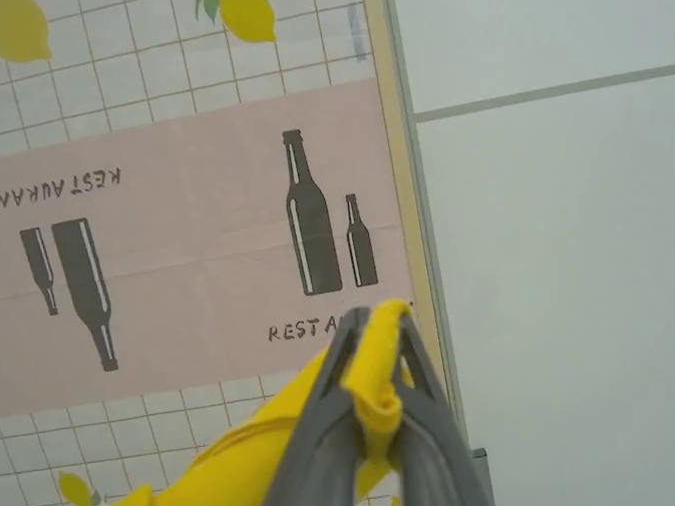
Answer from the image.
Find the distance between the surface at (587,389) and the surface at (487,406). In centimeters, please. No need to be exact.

15 cm.

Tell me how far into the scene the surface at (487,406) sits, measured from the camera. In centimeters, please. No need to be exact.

74 cm.

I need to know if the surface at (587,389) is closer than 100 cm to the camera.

Yes.

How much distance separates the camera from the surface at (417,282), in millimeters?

561 mm.

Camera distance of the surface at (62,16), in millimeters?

550 mm.

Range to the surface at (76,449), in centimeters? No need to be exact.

62 cm.

